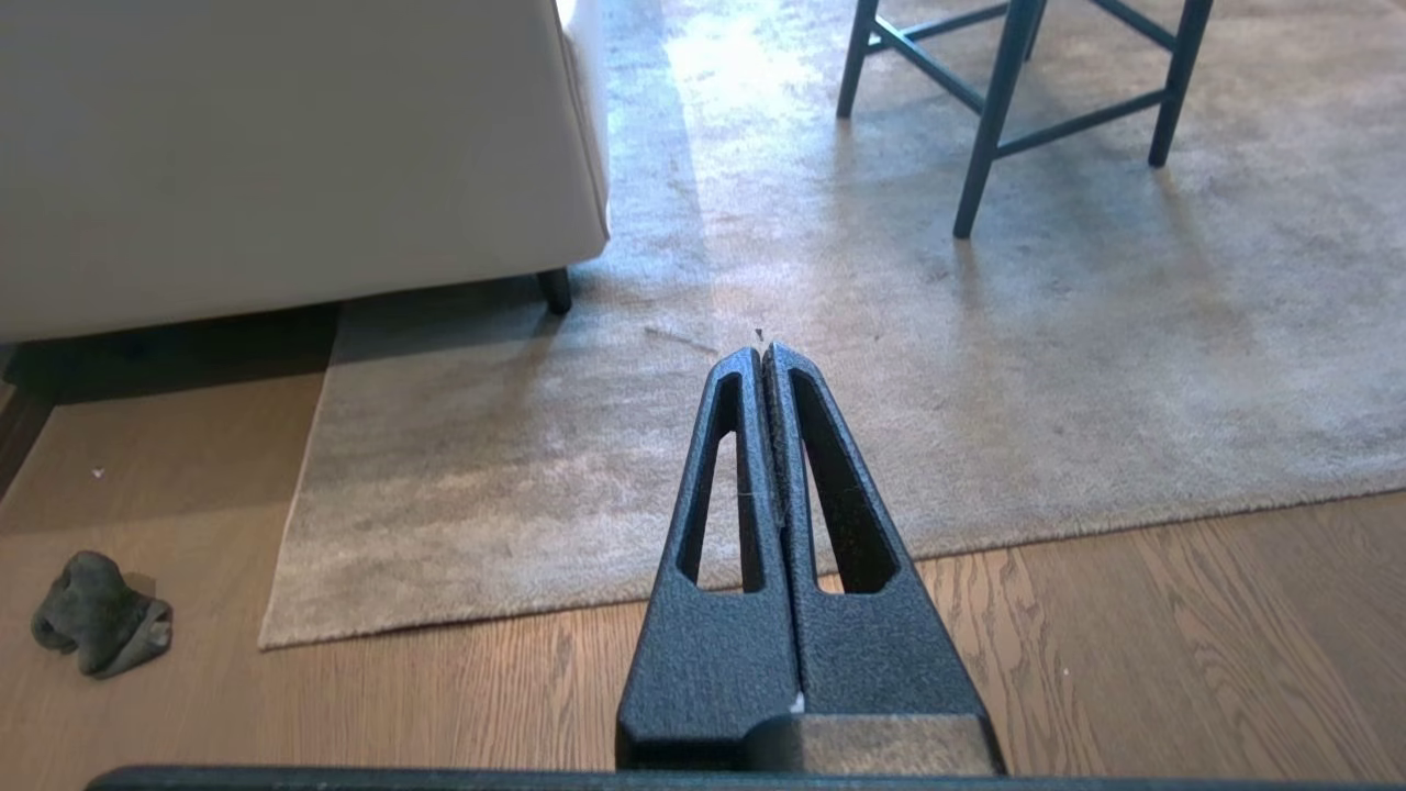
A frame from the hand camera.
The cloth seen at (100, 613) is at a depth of 76.0 cm.
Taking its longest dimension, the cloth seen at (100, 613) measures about 13.4 cm.
